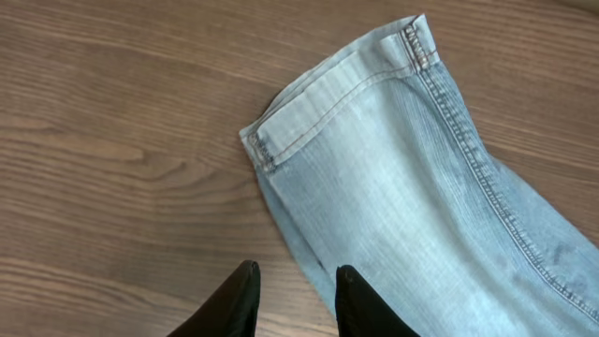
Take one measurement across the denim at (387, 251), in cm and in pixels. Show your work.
Actual span ≈ 22.5 cm
Endpoints: (323, 299), (503, 166)
Span in pixels = √((503 − 323)² + (299 − 166)²) = 224 px
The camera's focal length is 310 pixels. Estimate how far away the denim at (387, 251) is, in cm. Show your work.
Depth = focal length × actual span / span in pixels = 310 × 22.5 / 224 = 31.1 cm
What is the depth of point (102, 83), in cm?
27.7
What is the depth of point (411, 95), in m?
0.299
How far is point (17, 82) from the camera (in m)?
0.271
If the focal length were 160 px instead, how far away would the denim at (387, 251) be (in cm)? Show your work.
Depth = focal length × actual span / span in pixels = 160 × 22.5 / 224 = 16.1 cm
